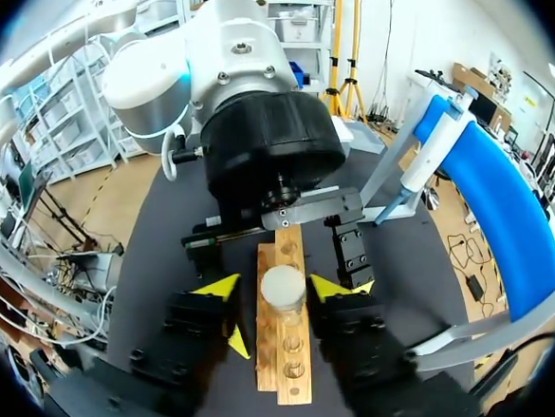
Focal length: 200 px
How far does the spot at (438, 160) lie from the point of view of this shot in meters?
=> 0.159
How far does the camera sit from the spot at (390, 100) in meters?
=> 2.047
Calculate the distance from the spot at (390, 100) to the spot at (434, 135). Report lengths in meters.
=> 2.681
